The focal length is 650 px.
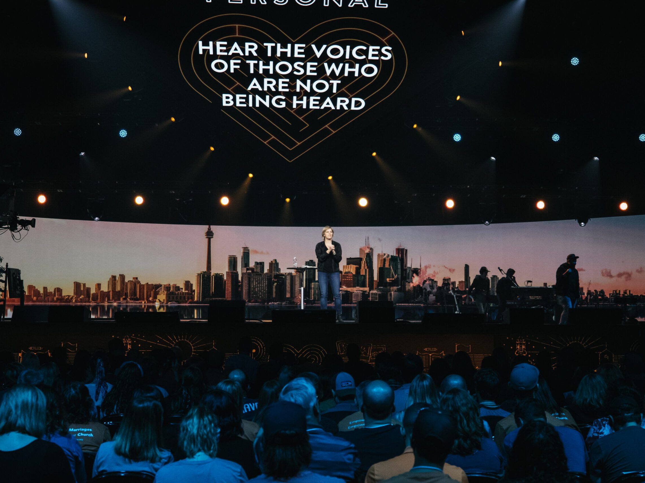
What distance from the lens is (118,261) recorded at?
16.5 meters

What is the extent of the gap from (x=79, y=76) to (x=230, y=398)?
10.0 meters

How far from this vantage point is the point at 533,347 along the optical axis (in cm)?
1018

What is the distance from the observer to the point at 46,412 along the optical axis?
291cm

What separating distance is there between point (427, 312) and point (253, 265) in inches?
278

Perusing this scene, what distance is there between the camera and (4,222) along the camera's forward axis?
14.2 m

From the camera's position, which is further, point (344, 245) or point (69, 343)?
point (344, 245)

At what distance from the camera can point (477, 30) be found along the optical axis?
1086cm

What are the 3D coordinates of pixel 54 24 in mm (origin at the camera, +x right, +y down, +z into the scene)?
(-4355, -3533, 10568)

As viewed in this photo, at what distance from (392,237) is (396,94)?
604 cm

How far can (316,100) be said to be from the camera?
11.3m

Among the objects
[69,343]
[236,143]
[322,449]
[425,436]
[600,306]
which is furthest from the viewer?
[600,306]

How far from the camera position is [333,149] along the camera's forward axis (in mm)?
11569

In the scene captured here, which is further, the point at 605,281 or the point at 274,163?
the point at 605,281

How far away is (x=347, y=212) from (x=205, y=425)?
45.7 ft

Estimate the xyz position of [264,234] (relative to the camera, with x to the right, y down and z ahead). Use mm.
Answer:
(-1501, -184, 16820)

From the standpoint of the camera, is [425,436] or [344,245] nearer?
[425,436]

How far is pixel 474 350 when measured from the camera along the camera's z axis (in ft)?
33.8

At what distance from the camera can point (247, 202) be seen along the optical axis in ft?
53.9

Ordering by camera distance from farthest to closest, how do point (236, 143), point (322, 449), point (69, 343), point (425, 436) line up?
point (236, 143), point (69, 343), point (322, 449), point (425, 436)

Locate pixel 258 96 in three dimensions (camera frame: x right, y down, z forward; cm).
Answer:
(-111, -251, 1122)

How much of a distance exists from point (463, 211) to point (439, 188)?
2.08 m

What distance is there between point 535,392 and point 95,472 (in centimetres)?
275
